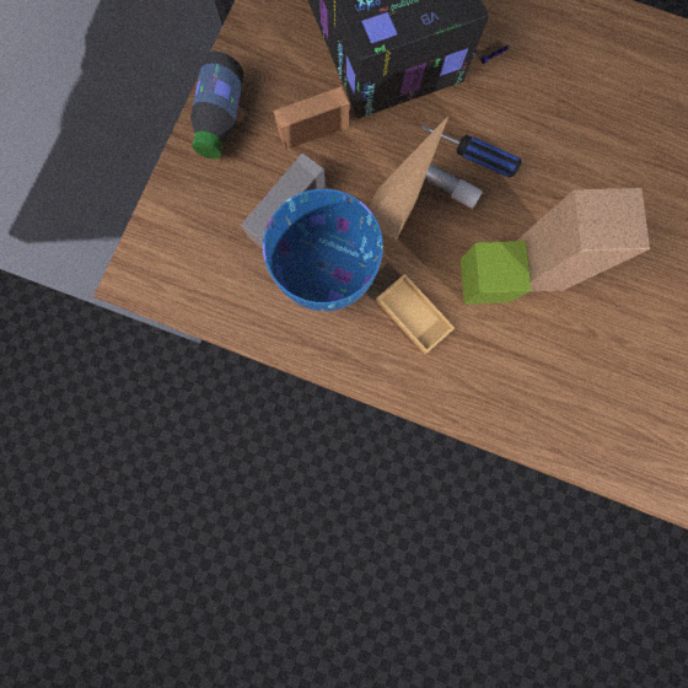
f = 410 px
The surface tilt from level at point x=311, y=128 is 90°.
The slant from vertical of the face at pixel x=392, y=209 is 0°.
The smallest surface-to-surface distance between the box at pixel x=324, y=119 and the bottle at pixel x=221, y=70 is 1.8 inches.
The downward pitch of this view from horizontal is 83°.
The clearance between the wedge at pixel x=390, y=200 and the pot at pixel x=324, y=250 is 0.6 inches.
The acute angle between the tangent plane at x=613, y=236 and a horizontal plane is 0°.
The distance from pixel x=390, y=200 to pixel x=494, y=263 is 4.8 inches.
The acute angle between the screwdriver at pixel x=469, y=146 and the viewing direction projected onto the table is 68°.
